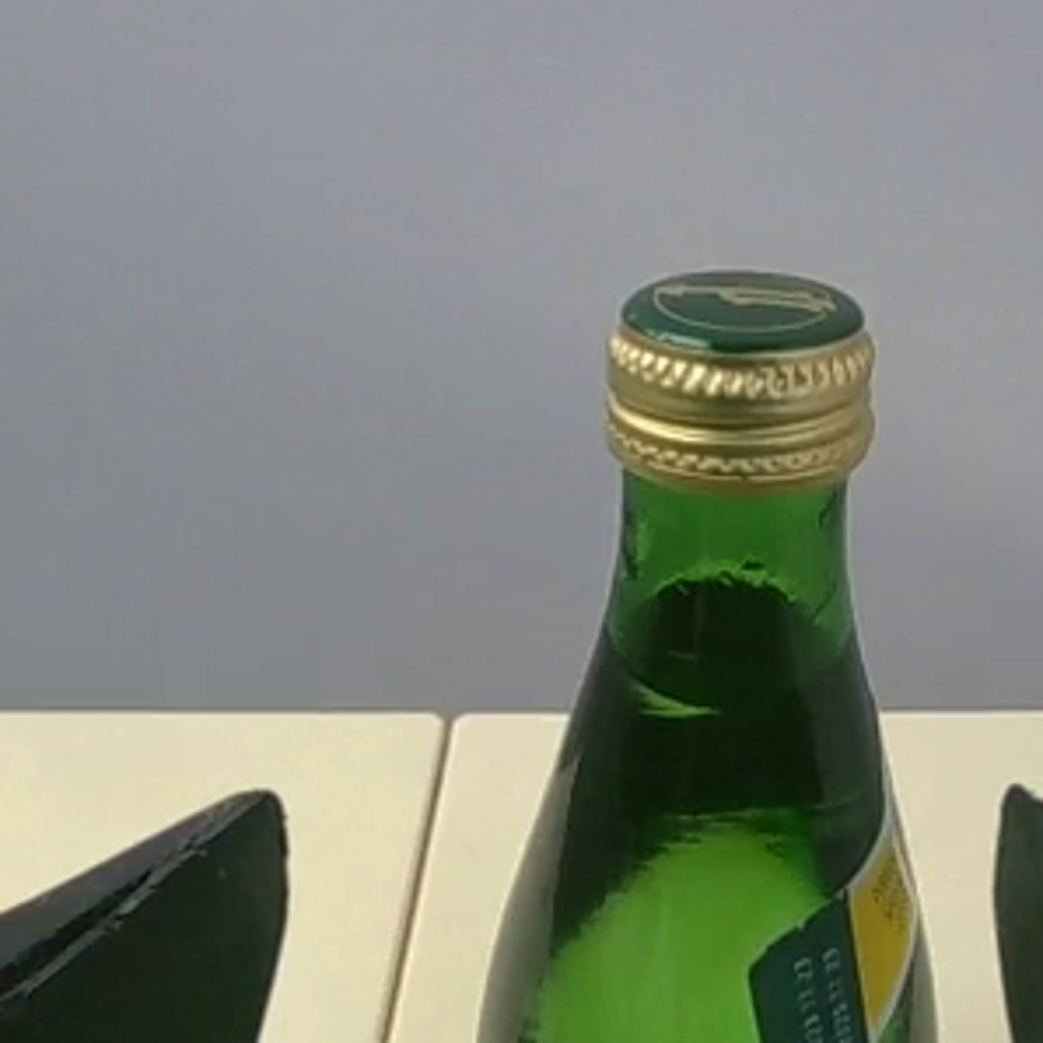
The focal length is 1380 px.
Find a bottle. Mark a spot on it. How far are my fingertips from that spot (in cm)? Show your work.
Where the fingertips would meet: pixel (631, 829), depth ≈ 14.9 cm
Bottle: pixel (705, 1041), depth ≈ 16.3 cm
Ahead = object depth − fingertip depth = 16.3 − 14.9 = 1.4 cm
Right of the fingertips ≈ 0.8 cm
Down from the fingertips ≈ 2.7 cm
Total distance = √(ahead² + right² + down²) = √(1.4² + 0.8² + 2.7²) = 3.1 cm
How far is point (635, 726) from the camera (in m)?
0.15
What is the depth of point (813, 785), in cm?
15.5
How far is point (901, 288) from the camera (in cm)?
45.1
